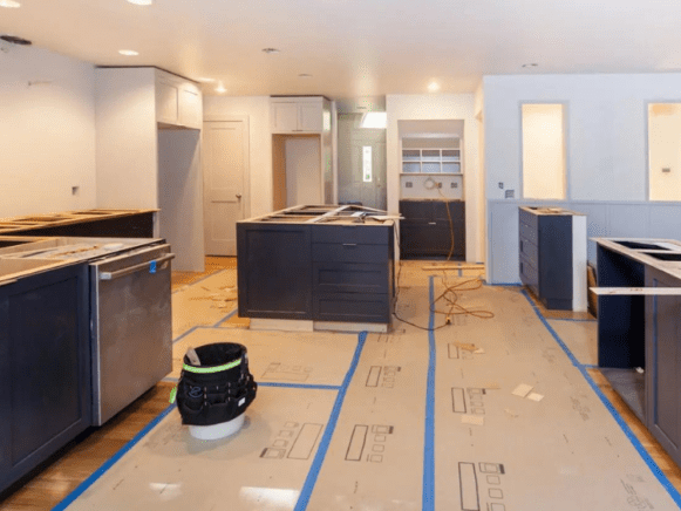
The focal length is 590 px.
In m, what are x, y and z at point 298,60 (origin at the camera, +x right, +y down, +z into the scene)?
(-0.46, -2.13, 6.42)

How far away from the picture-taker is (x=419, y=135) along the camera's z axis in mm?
9516

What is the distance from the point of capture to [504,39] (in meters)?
5.37

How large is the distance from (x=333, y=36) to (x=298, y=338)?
2718 mm

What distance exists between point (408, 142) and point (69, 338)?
769 centimetres

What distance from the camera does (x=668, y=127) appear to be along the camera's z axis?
8.45m

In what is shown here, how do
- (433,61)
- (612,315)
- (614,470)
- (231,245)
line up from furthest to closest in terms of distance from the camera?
(231,245) → (433,61) → (612,315) → (614,470)

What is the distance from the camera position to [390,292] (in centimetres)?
512

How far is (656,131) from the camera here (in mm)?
8496

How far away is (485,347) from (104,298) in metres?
2.87

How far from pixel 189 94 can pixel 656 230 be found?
6.10 metres

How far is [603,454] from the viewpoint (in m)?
2.77

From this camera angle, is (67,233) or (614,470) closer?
(614,470)

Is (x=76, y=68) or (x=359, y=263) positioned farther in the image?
(x=76, y=68)

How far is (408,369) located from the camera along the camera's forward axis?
4044 mm

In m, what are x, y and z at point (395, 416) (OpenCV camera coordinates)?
(0.30, 0.89, 3.25)

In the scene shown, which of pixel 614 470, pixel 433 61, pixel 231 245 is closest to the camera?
pixel 614 470

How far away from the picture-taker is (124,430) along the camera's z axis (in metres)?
3.09

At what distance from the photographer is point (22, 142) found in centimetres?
560

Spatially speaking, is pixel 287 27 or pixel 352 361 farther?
pixel 287 27

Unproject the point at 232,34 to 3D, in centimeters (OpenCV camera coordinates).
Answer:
(-96, -196, 524)

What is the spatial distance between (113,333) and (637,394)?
9.53 feet

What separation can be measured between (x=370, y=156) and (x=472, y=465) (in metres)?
8.73
